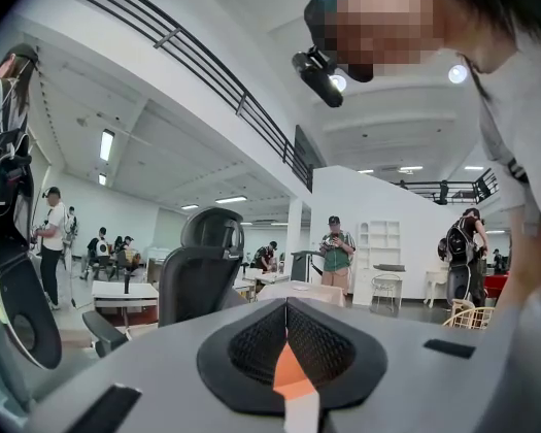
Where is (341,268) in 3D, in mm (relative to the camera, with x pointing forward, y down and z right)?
(2166, 805, 1095)

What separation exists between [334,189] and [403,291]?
3.089 metres

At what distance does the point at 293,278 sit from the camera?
9.052 feet

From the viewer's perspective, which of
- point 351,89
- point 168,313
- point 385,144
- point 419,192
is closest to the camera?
point 168,313

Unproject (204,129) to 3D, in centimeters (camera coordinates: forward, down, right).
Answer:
(176.0, -108.4, -82.9)

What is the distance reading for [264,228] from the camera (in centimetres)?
606.5

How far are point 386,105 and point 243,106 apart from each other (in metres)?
4.079

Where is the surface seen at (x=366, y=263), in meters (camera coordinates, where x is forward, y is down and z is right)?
(3.027, 1.053, 2.162)

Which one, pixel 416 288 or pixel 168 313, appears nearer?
pixel 168 313

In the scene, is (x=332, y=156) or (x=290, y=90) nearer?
(x=290, y=90)

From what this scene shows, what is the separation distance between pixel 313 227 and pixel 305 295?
9.548 ft

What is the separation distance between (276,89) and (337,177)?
285.2 cm

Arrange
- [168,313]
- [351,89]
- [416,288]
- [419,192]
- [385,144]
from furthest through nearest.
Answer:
1. [385,144]
2. [419,192]
3. [351,89]
4. [416,288]
5. [168,313]

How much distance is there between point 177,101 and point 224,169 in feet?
5.951

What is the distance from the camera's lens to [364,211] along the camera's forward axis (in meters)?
3.432

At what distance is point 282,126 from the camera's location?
3.565 metres

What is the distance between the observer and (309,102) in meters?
4.059

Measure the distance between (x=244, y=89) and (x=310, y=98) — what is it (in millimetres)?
2566

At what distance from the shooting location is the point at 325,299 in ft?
3.854

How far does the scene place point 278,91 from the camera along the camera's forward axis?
3386 mm

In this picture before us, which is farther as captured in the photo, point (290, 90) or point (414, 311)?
point (290, 90)

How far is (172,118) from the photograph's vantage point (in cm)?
181.7

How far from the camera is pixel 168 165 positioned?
9.986ft
